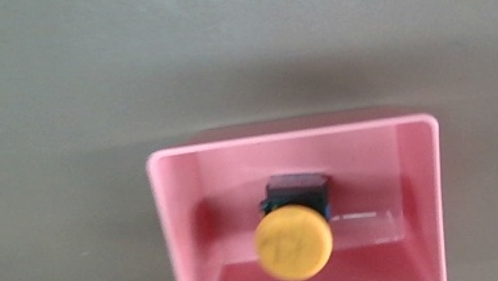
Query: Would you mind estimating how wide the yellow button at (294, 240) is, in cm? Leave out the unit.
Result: 3.8
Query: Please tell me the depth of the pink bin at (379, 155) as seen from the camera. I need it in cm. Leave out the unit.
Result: 32.5
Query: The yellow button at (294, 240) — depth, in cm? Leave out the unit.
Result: 25.2
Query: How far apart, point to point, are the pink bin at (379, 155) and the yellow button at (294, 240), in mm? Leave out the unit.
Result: 100
